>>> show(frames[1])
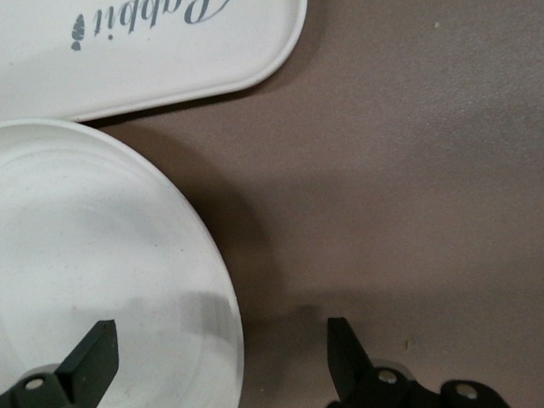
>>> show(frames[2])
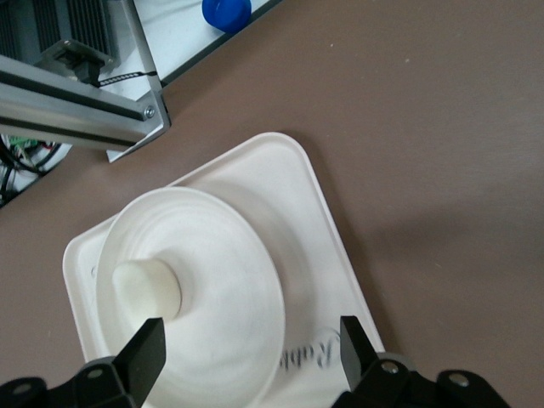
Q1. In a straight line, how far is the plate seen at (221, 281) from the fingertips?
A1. 0.131m away.

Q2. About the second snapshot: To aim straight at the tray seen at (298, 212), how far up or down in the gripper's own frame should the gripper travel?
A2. Moving 0.043m up aligns it.

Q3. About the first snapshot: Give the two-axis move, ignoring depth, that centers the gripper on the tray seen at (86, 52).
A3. Slide 0.067m to the left and 0.127m up.

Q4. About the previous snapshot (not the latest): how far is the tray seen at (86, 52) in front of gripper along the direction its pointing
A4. I'd say 0.027m.

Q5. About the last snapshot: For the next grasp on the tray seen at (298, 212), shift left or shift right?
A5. Confirmed: right.

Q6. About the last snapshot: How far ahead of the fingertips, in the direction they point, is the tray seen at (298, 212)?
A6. Approximately 0.100m.

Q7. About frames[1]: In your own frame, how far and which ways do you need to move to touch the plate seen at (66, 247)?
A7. The plate seen at (66, 247) is 0.084m to the left, 0.028m up and 0.031m forward.

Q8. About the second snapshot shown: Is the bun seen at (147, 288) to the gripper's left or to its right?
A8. From what I can see, left.

